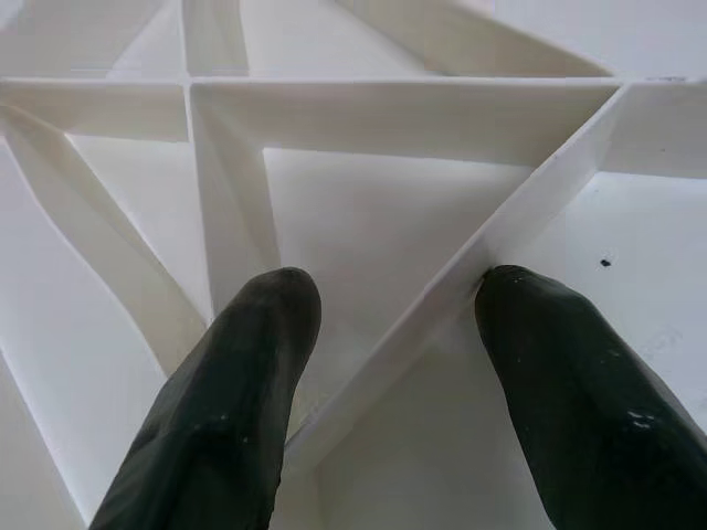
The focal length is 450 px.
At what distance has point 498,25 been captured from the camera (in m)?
0.101

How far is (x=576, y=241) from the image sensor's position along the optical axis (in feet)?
0.343

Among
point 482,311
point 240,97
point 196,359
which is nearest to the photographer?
point 196,359

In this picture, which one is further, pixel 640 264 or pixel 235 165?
pixel 235 165

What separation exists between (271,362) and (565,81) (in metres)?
0.081

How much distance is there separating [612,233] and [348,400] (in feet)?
0.226

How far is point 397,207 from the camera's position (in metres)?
0.123

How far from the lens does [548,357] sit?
0.232 ft

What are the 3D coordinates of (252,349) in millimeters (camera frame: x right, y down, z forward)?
(-15, 13, 66)

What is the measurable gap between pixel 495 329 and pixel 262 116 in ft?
0.296

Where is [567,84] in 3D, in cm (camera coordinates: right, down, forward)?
(4.3, -3.7, 9.3)

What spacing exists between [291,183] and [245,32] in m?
0.064

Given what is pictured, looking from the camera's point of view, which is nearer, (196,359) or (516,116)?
(196,359)

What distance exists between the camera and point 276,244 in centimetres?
13.1

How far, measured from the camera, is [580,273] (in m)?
0.100

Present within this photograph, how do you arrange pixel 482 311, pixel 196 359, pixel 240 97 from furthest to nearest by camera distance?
1. pixel 240 97
2. pixel 482 311
3. pixel 196 359

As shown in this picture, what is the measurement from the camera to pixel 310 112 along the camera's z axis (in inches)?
4.96

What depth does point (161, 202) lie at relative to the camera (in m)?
0.148

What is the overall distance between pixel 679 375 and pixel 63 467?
0.154 metres

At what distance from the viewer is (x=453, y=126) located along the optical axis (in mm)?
110

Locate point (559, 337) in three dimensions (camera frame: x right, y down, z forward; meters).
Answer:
(0.032, 0.012, 0.070)

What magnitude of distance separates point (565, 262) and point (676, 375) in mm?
31

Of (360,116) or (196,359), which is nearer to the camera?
(196,359)
